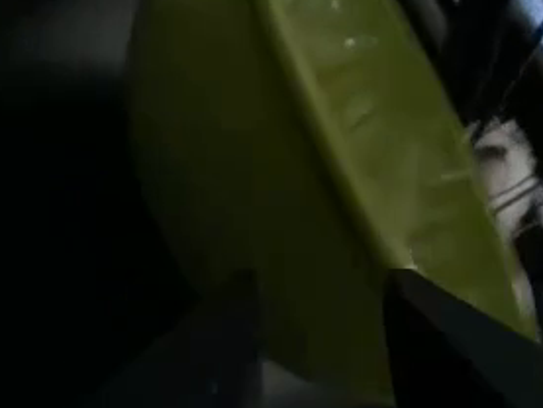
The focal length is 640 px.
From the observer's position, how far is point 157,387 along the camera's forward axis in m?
0.065

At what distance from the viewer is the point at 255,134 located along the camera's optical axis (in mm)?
125

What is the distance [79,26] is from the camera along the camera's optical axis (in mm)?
194

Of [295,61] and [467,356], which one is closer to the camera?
[467,356]

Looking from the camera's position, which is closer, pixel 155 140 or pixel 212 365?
pixel 212 365

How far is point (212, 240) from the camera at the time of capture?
139mm

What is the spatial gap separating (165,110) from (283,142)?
30 millimetres

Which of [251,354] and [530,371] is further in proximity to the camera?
[251,354]

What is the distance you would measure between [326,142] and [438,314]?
0.045 m

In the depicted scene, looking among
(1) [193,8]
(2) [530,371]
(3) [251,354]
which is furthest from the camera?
(1) [193,8]

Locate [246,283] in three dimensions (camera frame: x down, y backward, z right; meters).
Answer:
(0.012, -0.097, -0.004)

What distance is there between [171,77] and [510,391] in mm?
94

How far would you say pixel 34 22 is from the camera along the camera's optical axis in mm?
177

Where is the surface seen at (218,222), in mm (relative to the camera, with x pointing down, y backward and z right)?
(4, -136, -11)

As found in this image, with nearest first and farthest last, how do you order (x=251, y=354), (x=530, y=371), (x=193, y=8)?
(x=530, y=371)
(x=251, y=354)
(x=193, y=8)

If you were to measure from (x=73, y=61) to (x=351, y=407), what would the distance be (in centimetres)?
16.0

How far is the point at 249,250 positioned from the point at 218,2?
0.167 feet

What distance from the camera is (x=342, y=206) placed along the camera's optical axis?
12.2 cm

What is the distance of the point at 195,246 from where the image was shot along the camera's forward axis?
14.3cm

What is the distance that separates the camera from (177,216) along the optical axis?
0.143 m

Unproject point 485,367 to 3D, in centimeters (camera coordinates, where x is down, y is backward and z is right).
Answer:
(1.8, -7.0, 2.3)

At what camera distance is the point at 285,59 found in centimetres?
11.8
